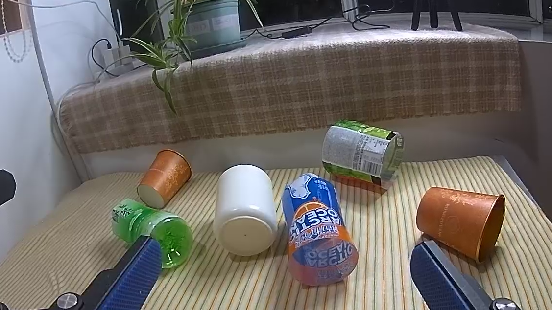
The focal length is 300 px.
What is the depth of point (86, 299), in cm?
6.5
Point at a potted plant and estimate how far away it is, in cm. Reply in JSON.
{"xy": [208, 16], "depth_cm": 55.2}
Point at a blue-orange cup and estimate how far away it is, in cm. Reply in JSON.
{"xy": [318, 236], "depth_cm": 25.7}
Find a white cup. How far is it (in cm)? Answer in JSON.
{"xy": [246, 210], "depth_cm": 30.6}
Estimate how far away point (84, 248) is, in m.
0.365
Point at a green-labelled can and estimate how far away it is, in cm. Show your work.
Location: (362, 153)
Endpoints: (355, 179), (369, 125)
Size in the image = sqrt((369 - 355)^2 + (179 - 125)^2) = 56 px
Physical size: about 7.7 cm
Distance from the camera = focal length * physical size / size in the image = 300 * 7.7 / 56 = 41.2 cm
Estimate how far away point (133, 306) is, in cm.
8.0
